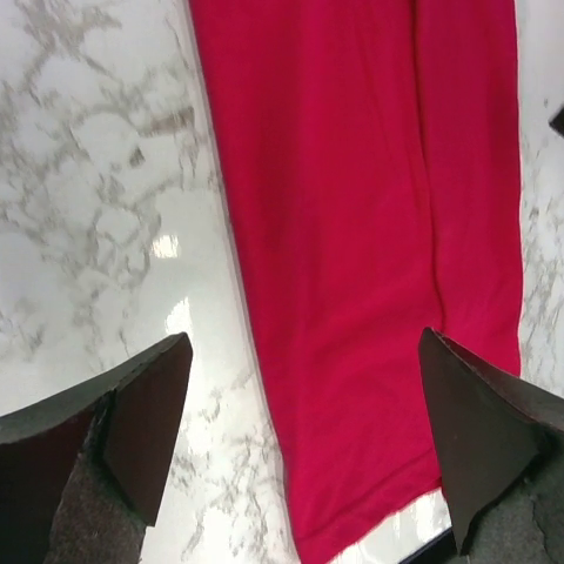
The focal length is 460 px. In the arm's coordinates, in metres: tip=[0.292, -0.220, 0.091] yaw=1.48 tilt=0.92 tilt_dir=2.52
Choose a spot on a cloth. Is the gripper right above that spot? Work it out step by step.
Cloth: at (364, 114)
Going straight down, the gripper lands at: (208, 306)
Offset right in the image ≈ 0.087 m
Offset up in the image ≈ 0.096 m
Image right, in the arm's axes = (cos(yaw), sin(yaw)) = (cos(1.48), sin(1.48)) = (0.091, 0.996)
Image up, in the arm's axes = (-sin(yaw), cos(yaw)) = (-0.996, 0.091)
Move = offset right × image right + offset up × image up = 0.087 × (0.091, 0.996) + 0.096 × (-0.996, 0.091) = (-0.088, 0.095) m
Goal = tip + move = (0.292, -0.220) + (-0.088, 0.095) = (0.204, -0.125) m
Distance to move = √((-0.088)² + 0.095²) = 0.129 m
Lined up (within 0.02 m)? 0.129 ≥ 0.02, so no
